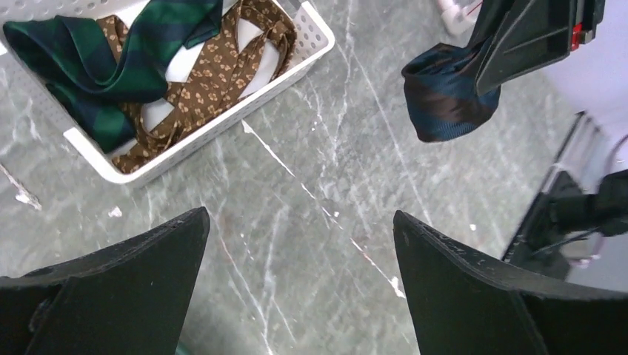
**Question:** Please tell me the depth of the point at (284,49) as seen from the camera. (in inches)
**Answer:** 16.5 in or so.

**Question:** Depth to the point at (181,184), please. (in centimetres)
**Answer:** It's about 37.0 cm away.

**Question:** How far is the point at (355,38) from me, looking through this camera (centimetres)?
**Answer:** I'd estimate 51.5 cm.

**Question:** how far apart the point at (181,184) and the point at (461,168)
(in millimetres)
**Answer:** Somewhere around 434 mm.

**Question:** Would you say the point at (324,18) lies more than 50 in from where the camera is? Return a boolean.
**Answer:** False

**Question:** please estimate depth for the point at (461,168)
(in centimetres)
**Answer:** I'd say 53.5 cm.

